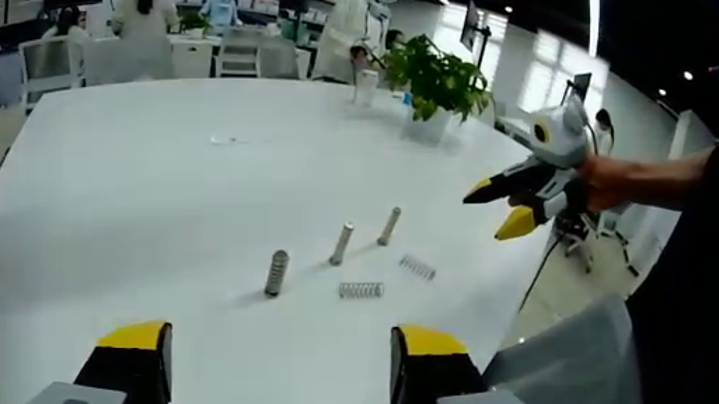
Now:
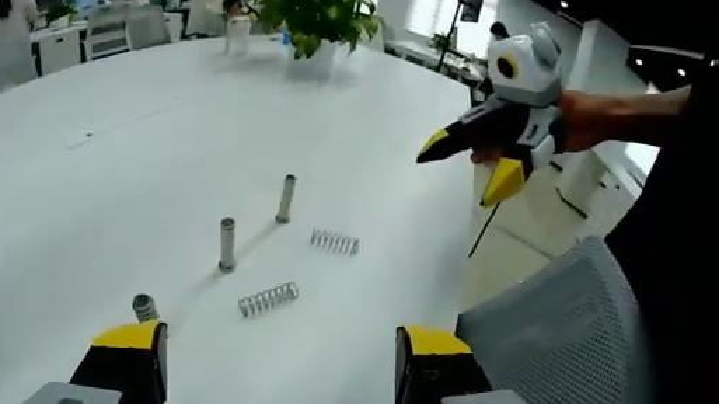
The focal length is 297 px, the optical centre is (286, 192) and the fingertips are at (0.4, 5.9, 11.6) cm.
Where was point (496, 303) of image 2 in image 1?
[525, 345]
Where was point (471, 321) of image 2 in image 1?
[502, 358]
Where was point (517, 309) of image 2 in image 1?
[540, 350]
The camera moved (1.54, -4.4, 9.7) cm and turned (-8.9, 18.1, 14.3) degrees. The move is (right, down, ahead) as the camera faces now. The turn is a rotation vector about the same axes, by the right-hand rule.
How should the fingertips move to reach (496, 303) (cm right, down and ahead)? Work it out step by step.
Same point in image 1: (525, 345)
Lens distortion: too large to triangulate
Depth ≈ 22.2 cm
Right of the camera ≈ 20.6 cm
Down from the camera ≈ 10.9 cm
From the fingertips = (right, down, depth) - fingertips = (20.6, 10.9, 22.2) - (0.4, 5.9, 11.6) = (20.2, 5.0, 10.6) cm
Between the fingers? no
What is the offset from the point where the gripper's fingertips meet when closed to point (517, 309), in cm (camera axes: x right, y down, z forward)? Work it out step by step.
Same point in image 1: (540, 350)
Lens distortion: too large to triangulate
Depth ≈ 19.4 cm
Right of the camera ≈ 21.1 cm
Down from the camera ≈ 10.6 cm
From the fingertips = (right, down, depth) - fingertips = (21.1, 10.6, 19.4) - (0.4, 5.9, 11.6) = (20.7, 4.7, 7.8) cm
Between the fingers? no
